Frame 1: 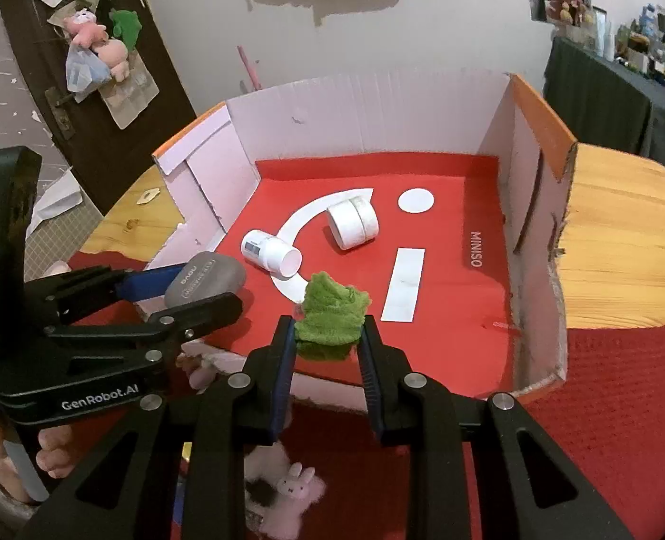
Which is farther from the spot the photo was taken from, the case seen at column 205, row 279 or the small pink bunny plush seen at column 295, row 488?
The case, I'd say.
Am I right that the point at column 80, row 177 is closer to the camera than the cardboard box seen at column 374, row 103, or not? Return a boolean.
False
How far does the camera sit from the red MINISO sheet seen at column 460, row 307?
Somewhere near 17.4 centimetres.
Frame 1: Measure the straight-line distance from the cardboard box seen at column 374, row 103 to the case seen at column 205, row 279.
Somewhere around 19.9 centimetres.
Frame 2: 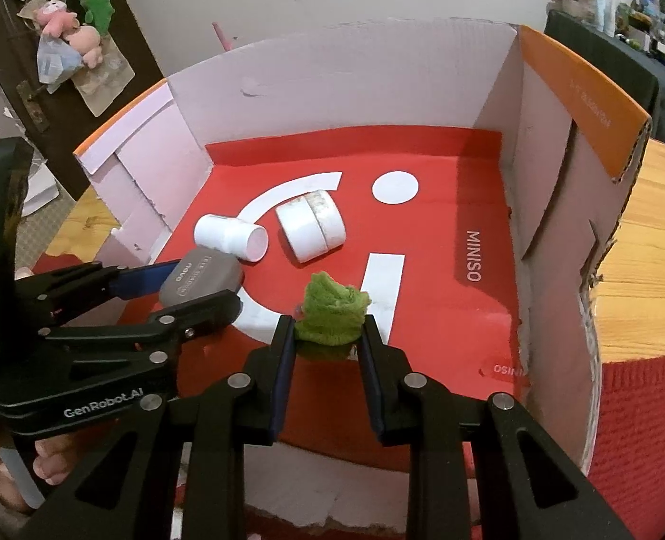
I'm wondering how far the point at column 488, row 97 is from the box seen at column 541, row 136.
Close to 5.4 centimetres.
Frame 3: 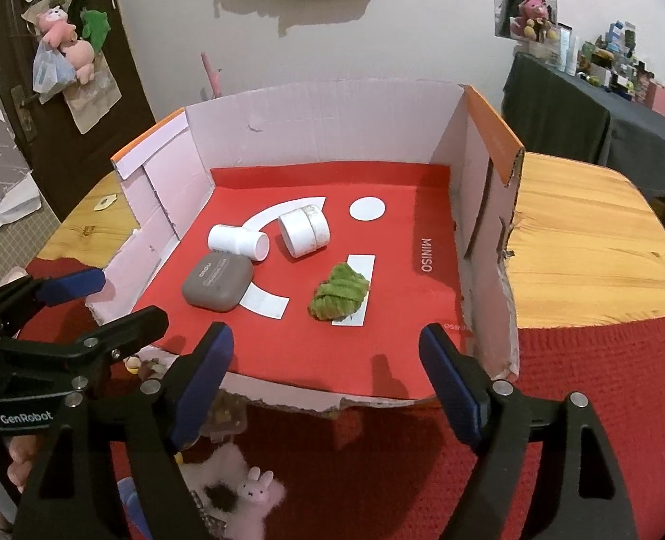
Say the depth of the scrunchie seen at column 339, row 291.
About 17.5 centimetres.
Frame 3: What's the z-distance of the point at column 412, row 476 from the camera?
Approximately 12.5 centimetres.
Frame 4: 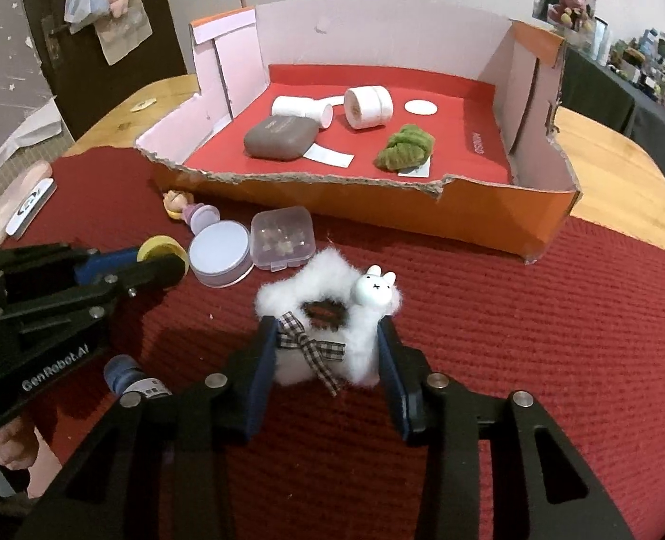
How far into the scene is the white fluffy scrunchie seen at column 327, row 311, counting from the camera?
Roughly 12.1 centimetres.
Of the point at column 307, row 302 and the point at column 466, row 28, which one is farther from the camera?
The point at column 466, row 28 is further.
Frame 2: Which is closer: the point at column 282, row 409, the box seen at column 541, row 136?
That's the point at column 282, row 409.
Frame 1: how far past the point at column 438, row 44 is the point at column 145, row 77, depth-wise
17.7 centimetres more distance.
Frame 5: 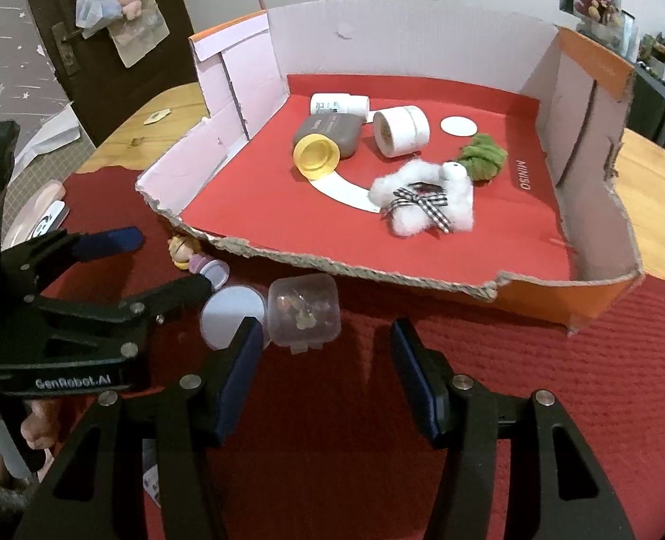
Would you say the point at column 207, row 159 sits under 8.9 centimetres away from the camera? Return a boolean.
False
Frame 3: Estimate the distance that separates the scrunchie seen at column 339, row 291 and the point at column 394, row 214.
Around 11.0 centimetres.
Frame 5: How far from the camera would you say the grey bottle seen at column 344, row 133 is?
Around 19.5 centimetres.
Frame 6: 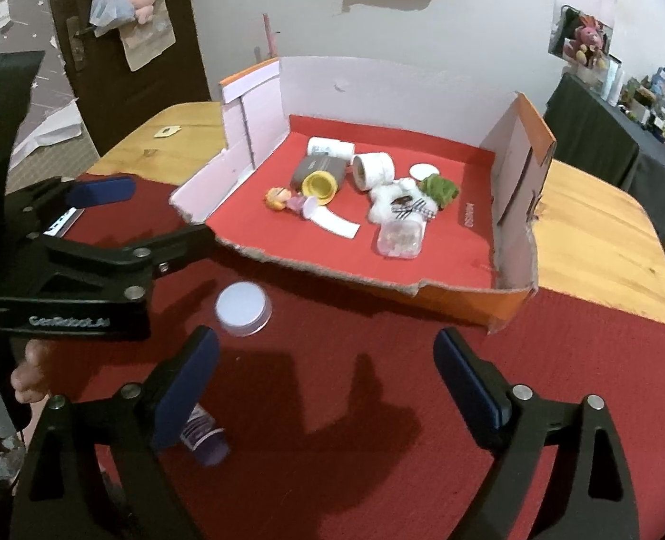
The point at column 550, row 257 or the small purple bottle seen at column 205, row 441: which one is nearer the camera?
It looks like the small purple bottle seen at column 205, row 441 is nearer.
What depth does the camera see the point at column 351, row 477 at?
Its depth is about 14.0 centimetres.
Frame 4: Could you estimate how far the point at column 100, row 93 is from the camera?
Estimated at 81.1 centimetres.
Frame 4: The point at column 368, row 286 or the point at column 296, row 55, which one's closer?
The point at column 368, row 286.
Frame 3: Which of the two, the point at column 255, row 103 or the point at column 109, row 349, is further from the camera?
The point at column 255, row 103, it's more distant.
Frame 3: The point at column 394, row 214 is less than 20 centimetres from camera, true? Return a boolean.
False
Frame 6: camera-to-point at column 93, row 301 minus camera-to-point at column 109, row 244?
My estimate is -18.3 centimetres.
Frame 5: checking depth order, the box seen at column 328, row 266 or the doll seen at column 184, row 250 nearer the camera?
The box.
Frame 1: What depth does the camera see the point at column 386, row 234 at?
23.5 centimetres.
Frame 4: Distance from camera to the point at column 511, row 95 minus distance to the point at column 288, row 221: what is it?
4.7 centimetres farther.
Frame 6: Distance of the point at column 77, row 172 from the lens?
Roughly 80.4 centimetres.
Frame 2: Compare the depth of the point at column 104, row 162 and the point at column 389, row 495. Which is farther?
The farther one is the point at column 104, row 162.
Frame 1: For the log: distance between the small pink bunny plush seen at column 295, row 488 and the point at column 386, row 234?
Roughly 19.3 centimetres.
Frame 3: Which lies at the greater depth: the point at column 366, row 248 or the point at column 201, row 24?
The point at column 201, row 24.
